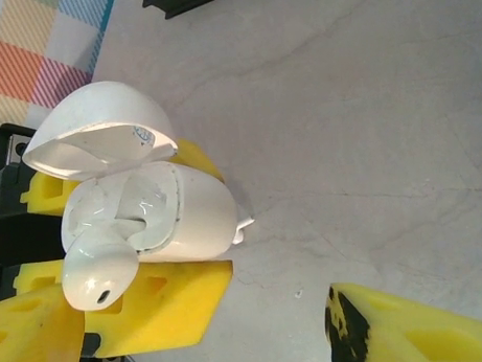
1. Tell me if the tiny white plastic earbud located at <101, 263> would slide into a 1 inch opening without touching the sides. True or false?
True
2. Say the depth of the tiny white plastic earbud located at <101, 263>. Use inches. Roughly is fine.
3
